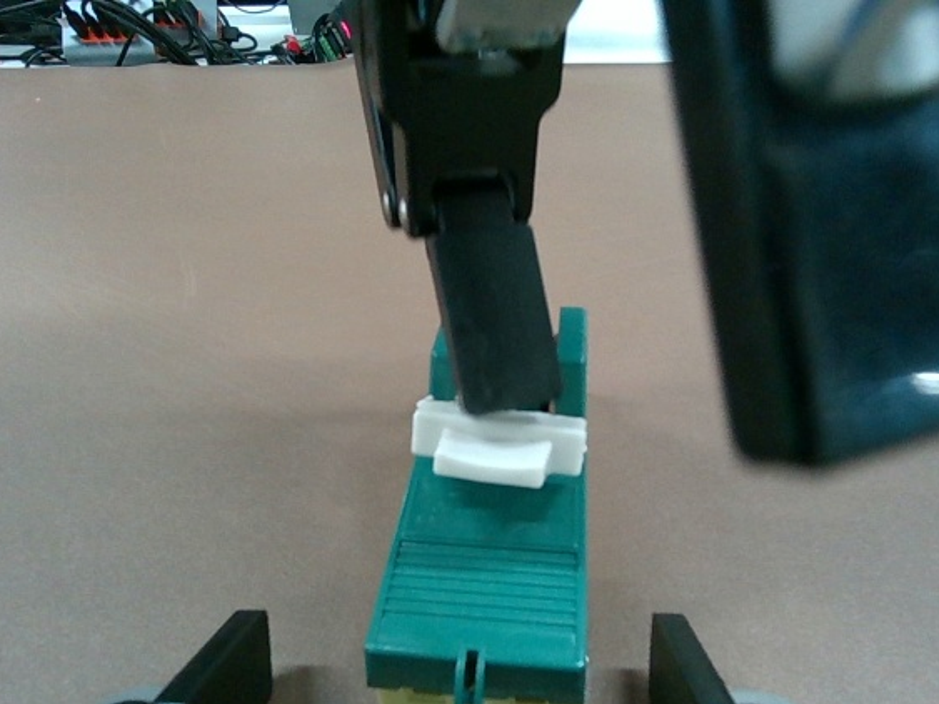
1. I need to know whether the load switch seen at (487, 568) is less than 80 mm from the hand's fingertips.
yes
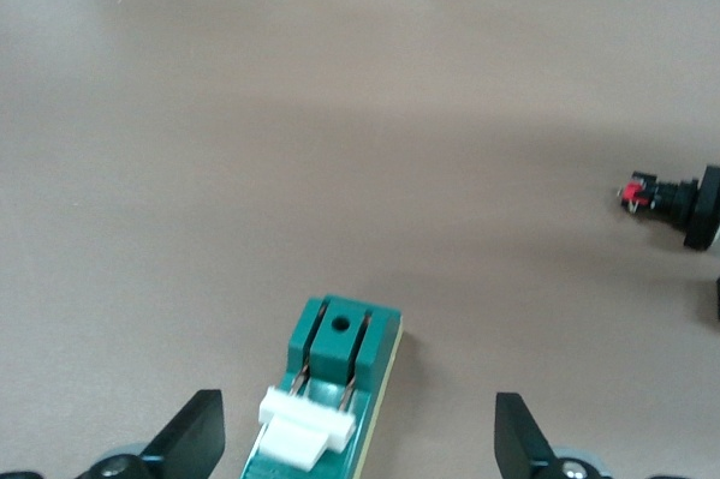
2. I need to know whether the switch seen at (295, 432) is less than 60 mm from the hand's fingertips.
yes
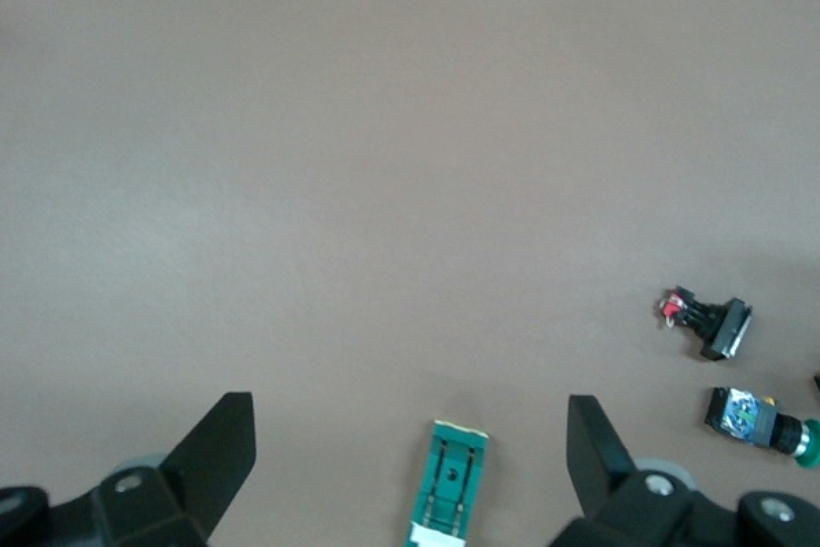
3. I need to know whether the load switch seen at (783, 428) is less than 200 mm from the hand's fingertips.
no
